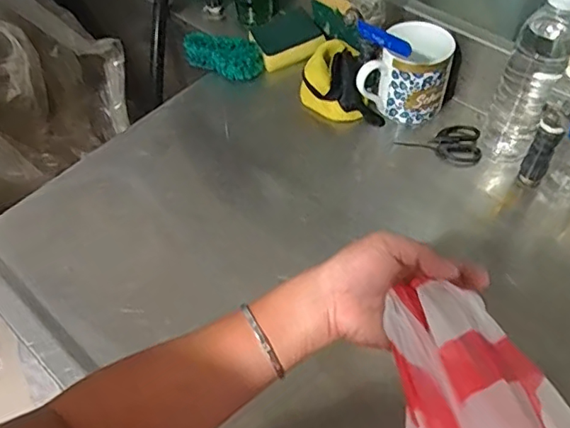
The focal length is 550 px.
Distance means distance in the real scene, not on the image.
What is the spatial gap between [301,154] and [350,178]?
8.3 cm

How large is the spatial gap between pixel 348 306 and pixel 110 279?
332 millimetres

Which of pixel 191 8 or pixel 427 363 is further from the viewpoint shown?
pixel 191 8

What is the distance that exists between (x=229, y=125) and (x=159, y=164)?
0.369 feet

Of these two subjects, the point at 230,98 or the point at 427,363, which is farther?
the point at 230,98

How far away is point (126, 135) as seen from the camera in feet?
2.513

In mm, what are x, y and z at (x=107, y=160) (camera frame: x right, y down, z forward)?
(-236, -71, 731)

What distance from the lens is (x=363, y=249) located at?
400mm

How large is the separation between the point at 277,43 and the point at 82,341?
49.5cm

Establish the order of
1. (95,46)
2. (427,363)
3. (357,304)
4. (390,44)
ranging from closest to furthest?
(427,363) → (357,304) → (390,44) → (95,46)

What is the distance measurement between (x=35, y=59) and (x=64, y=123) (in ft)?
0.745

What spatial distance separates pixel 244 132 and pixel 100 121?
0.580 m

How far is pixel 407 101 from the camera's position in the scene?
708mm

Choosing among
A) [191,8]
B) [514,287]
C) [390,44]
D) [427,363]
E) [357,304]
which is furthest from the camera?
[191,8]

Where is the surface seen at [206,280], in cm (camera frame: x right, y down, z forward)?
(-9.2, 7.8, 64.1)

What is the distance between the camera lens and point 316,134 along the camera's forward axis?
76.4 cm

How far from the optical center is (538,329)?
68.7cm

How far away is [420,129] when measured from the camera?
2.508ft

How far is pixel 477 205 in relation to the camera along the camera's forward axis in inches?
30.07

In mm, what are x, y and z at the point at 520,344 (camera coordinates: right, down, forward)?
(299, 166, 698)

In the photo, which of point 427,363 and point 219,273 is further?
point 219,273

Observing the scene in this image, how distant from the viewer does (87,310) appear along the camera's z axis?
23.95 inches

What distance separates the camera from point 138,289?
2.044ft
